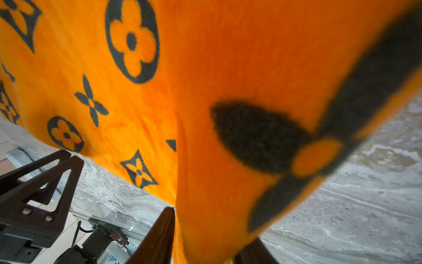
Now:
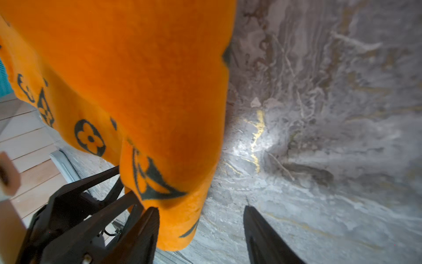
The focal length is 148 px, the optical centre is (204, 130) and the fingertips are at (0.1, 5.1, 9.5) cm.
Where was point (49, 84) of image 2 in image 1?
[17, 79]
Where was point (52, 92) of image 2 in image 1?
[20, 88]
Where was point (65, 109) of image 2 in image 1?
[35, 105]
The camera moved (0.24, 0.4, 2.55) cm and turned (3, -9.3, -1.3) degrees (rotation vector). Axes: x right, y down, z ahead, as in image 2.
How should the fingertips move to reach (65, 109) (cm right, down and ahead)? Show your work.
Match in image 1: (35, 105)
Lens distortion: small
Without the rotation = (35, 105) rotated by (-3, 9.3, 1.3) degrees = (83, 113)
Disparity in x = 83 - 65 = 18 px
Pixels from centre = 83 - 204 = -121 px
Depth = (focal length × move right - pixels from centre × move ahead) / disparity = (148 × 0.24 - (-121) × 2.55) / 18 = (35.52 - (-308.55)) / 18 = 344.07 / 18 = 19.1 cm
Right of the camera ≈ -17.9 cm
Down from the camera ≈ -2.5 cm
From the fingertips = (right, down, depth) - fingertips = (-17.9, -2.5, 19.1) - (0.1, 5.1, 9.5) = (-18.0, -7.6, 9.6) cm
Between the fingers? no
